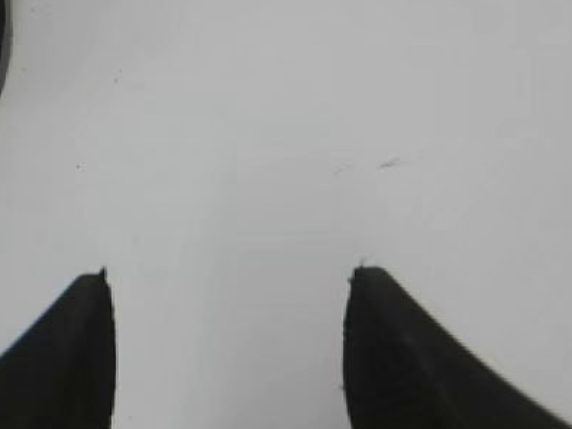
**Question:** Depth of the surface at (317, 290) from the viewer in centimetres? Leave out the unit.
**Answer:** 36.6

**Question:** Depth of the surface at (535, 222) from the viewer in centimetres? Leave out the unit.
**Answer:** 39.4

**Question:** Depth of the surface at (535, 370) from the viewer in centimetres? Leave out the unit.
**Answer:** 35.3

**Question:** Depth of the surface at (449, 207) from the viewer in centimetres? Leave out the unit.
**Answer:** 39.6

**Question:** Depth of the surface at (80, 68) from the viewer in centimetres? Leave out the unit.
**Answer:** 43.1

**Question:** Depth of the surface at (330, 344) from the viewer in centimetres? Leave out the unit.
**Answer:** 35.3

